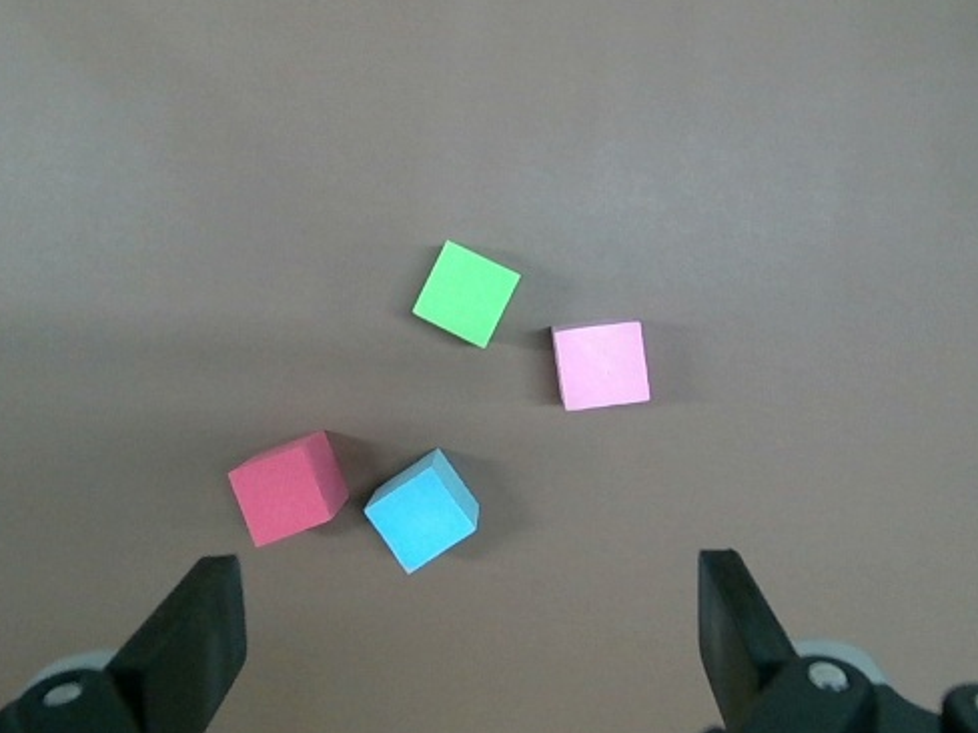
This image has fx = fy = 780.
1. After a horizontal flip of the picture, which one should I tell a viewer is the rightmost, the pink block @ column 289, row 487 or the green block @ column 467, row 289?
the pink block
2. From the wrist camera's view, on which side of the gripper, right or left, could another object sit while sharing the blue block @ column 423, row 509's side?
left
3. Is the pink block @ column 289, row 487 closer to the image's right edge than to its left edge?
no
